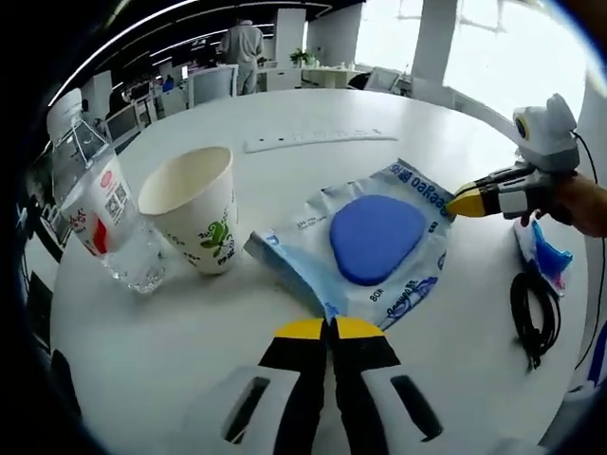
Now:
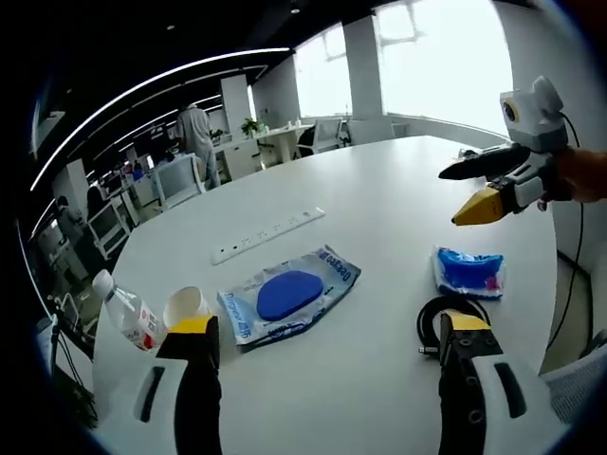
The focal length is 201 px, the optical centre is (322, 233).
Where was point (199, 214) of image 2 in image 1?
[234, 110]
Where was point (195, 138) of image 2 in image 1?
[239, 56]
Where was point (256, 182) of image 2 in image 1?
[304, 95]
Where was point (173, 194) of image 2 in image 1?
[204, 101]
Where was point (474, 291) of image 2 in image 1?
[549, 281]
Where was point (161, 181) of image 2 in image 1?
[194, 86]
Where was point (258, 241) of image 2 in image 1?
[313, 140]
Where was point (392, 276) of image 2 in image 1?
[483, 230]
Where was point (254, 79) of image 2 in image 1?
[314, 16]
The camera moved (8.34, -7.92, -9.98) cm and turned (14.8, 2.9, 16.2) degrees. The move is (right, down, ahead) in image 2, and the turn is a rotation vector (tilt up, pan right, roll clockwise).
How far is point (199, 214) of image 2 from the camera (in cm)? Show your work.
In image 1: (234, 110)
Lens distortion: too large to triangulate
Depth ≈ 62.4 cm
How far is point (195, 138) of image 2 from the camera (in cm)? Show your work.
In image 1: (239, 56)
Lens distortion: too large to triangulate
Depth ≈ 186.8 cm
